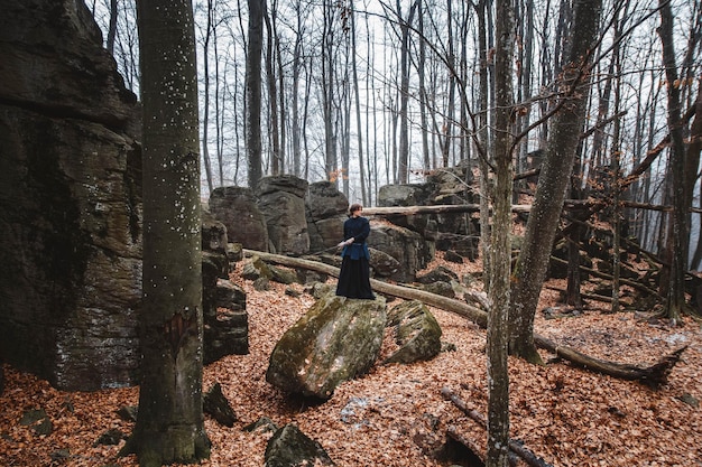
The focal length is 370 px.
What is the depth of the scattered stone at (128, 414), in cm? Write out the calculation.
Edges: (116, 413), (137, 413)
True size: about 24.8 cm
Size in the image = 137 - 116 = 21 px
Distance = focal length * true size / size in the image = 370 * 24.8 / 21 = 437.0 cm
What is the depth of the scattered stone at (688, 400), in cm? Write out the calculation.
Edges: (679, 395), (699, 406)
True size: about 30.8 cm
Size in the image = sqrt((699 - 679)^2 + (406 - 395)^2) = 23 px
Distance = focal length * true size / size in the image = 370 * 30.8 / 23 = 495.5 cm
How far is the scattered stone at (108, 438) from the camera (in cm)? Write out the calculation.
Edges: (95, 440), (126, 438)
True size: about 32.2 cm
Size in the image = sqrt((126 - 95)^2 + (440 - 438)^2) = 31 px
Distance = focal length * true size / size in the image = 370 * 32.2 / 31 = 384.3 cm
